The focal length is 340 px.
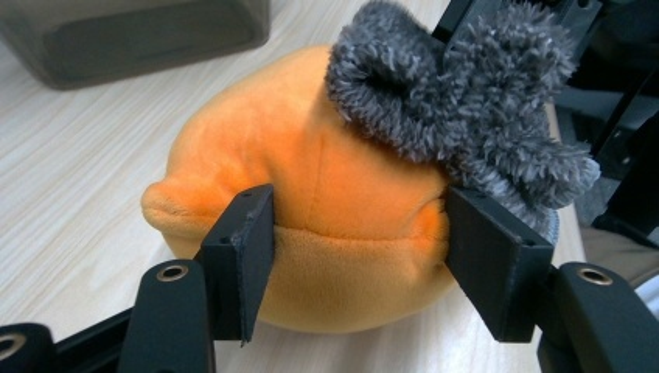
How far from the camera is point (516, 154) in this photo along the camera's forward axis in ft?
0.29

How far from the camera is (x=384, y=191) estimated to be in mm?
83

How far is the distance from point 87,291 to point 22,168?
0.364ft

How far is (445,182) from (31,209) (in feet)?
0.77

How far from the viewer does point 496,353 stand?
0.16m

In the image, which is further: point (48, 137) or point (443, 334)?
point (48, 137)

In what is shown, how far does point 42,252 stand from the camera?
18.1cm

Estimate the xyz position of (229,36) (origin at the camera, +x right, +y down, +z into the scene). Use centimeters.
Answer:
(-8.8, -13.2, 29.6)

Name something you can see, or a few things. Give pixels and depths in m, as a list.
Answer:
- orange plush toy [311, 202]: 0.086 m
- grey fuzzy cloth [473, 100]: 0.087 m
- white-lidded box [140, 36]: 0.262 m

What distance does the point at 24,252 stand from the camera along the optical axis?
0.593 ft

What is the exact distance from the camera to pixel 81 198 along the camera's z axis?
204 millimetres

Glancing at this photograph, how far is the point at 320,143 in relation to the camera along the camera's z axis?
0.283ft

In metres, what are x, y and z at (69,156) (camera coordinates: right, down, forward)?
(-0.175, -0.021, 0.225)

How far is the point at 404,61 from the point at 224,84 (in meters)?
0.23

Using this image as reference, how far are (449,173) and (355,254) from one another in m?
0.03

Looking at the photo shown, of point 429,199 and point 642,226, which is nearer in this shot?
point 429,199

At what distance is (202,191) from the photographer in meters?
0.09

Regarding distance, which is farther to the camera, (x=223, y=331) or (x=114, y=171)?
(x=114, y=171)
